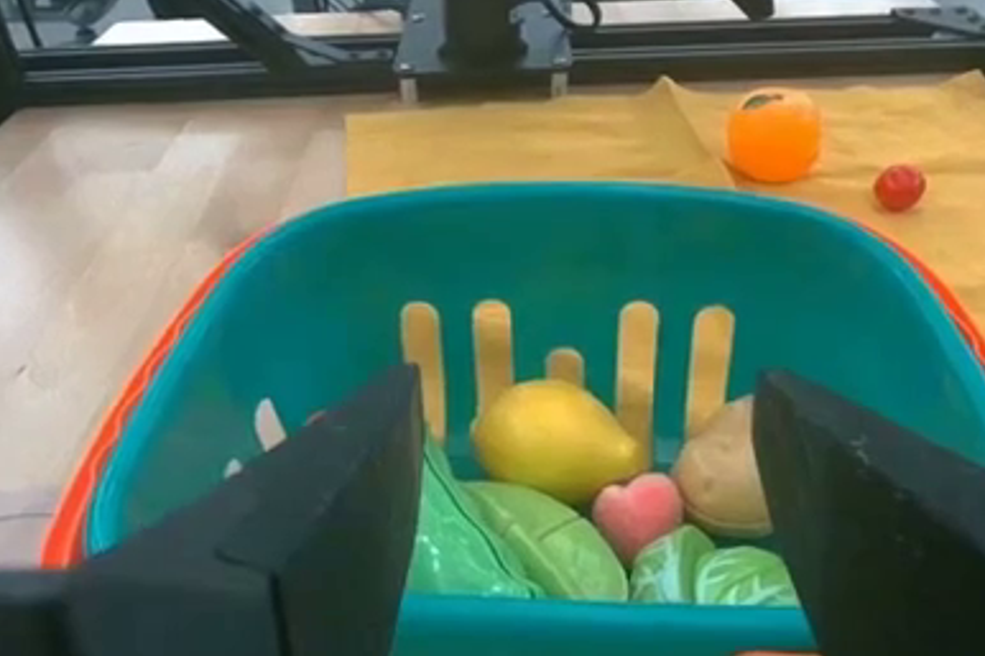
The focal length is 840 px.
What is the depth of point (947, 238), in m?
0.43
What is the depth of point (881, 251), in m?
0.26
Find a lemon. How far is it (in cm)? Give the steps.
Pixel: (557, 447)
Endpoints: (499, 395), (599, 490)
Size in pixels = √((599 − 499)² + (490 − 395)²) = 138 px
Physical size ≈ 4.5 cm
Distance from the camera = focal length × physical size / size in pixels = 840 × 4.5 / 138 = 27.4 cm
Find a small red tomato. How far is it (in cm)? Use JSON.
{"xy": [899, 187], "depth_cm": 44.1}
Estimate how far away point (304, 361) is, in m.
0.28
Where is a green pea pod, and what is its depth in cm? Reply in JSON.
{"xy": [463, 562], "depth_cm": 20.5}
